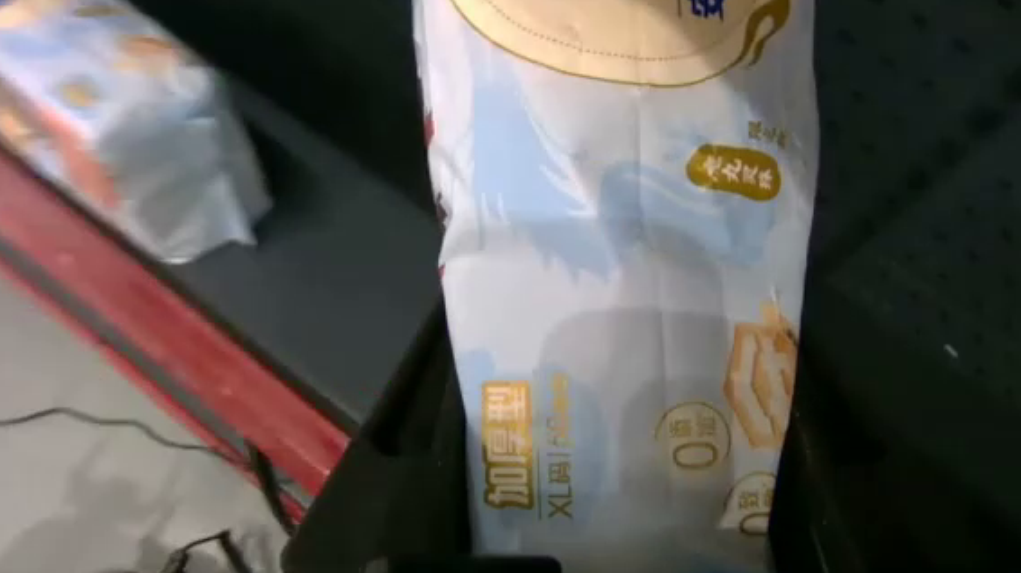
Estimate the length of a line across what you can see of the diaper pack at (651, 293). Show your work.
Actual size ≈ 5.2 cm
Edge pixels: (442, 293), (803, 293)
Size in pixels = 803 − 442 = 361 px
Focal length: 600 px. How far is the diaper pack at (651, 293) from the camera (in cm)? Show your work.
Depth = focal length × actual size / size in pixels = 600 × 5.2 / 361 = 8.6 cm
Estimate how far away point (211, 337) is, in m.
0.351
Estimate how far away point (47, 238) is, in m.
0.371
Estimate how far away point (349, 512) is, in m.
0.073
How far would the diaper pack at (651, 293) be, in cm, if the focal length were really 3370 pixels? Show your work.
Depth = focal length × actual size / size in pixels = 3370 × 5.2 / 361 = 48.5 cm
